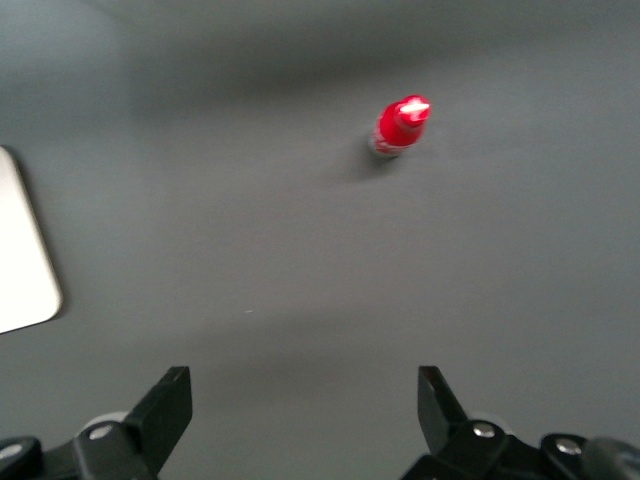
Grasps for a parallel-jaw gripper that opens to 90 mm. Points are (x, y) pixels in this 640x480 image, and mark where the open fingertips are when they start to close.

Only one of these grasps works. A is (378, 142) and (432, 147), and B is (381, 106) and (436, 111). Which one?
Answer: B

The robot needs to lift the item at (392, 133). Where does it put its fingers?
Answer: [[386, 102], [425, 137]]

